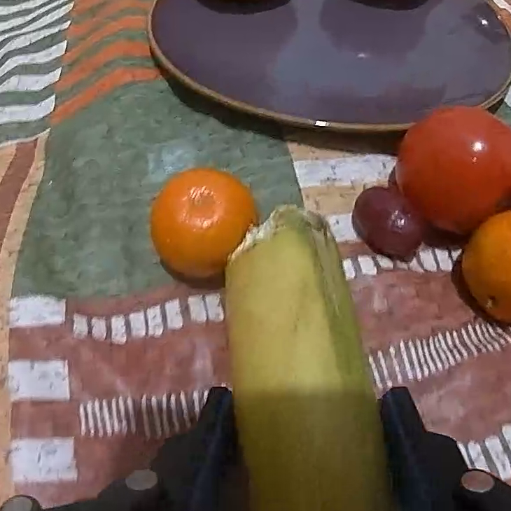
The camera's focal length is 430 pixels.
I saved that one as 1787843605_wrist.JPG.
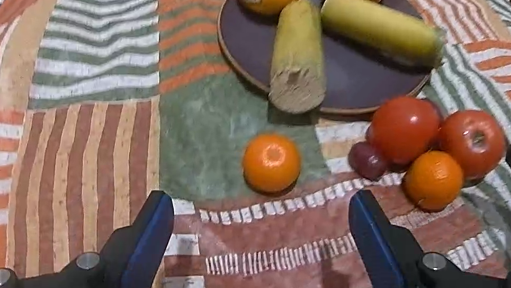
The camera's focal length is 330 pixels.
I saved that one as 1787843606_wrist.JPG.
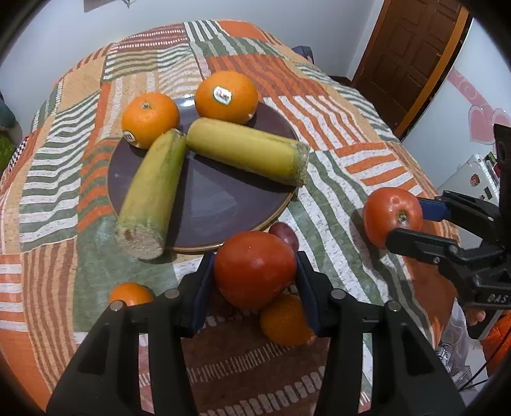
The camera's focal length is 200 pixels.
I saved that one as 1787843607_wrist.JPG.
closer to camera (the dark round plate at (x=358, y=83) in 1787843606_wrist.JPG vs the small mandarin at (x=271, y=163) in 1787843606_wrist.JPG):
small mandarin
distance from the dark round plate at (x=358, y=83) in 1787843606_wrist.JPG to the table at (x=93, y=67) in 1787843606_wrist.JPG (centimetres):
23.0
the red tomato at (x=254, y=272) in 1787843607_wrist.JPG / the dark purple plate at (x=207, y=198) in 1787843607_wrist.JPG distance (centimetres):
8.9
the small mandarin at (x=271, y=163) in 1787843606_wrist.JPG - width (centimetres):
3.5
